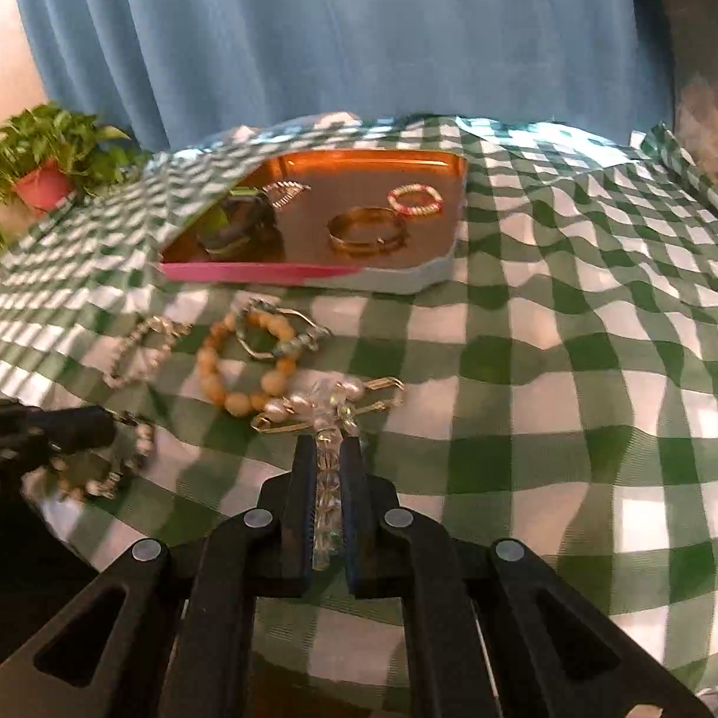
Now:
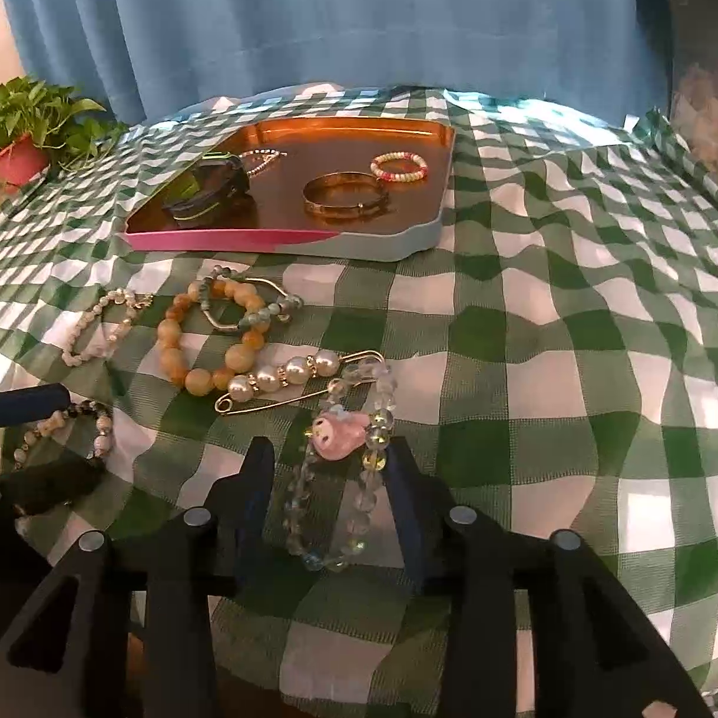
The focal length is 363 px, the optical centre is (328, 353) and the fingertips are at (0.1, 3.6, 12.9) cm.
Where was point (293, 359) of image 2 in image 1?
[323, 384]
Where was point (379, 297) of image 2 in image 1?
[399, 327]
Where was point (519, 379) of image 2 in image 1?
[521, 399]
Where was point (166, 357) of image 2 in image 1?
[206, 381]
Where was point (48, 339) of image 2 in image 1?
[87, 362]
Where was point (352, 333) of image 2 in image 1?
[375, 361]
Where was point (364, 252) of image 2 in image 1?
[385, 286]
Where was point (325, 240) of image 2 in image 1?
[349, 275]
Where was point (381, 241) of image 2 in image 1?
[401, 275]
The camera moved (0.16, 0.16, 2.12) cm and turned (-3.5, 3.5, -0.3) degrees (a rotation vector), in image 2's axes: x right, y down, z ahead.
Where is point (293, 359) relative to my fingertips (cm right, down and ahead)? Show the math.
In image 1: (323, 384)
Lens distortion: small
Corrected for the turn = (323, 384) rotated by (3.5, -3.5, 0.3) degrees = (301, 362)
Disparity in x = 301 - 293 = 8 px, too small to triangulate
Depth ≈ 15.1 cm
Right of the camera = (x - centre x) × depth / focal length = (293 - 328) × 15.1 / 363 = -1.5 cm
Down from the camera = (y - centre y) × depth / focal length = (359 - 353) × 15.1 / 363 = 0.2 cm
From the fingertips = (right, down, depth) - fingertips = (-1.5, 0.2, 15.1) - (0.1, 3.6, 12.9) = (-1.6, -3.4, 2.2) cm
Would closing now pinch that exact spot? no
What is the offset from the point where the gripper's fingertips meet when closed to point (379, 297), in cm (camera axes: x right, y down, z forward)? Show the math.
In image 1: (399, 327)
Lens distortion: small
Corrected for the turn = (399, 327) rotated by (3.5, -3.5, 0.3) degrees = (377, 305)
Disparity in y = 305 - 297 = 8 px, too small to triangulate
Depth ≈ 17.5 cm
Right of the camera = (x - centre x) × depth / focal length = (379 - 328) × 17.5 / 363 = 2.5 cm
Down from the camera = (y - centre y) × depth / focal length = (297 - 353) × 17.5 / 363 = -2.7 cm
From the fingertips = (right, down, depth) - fingertips = (2.5, -2.7, 17.5) - (0.1, 3.6, 12.9) = (2.4, -6.3, 4.6) cm
Would closing now pinch that exact spot? no
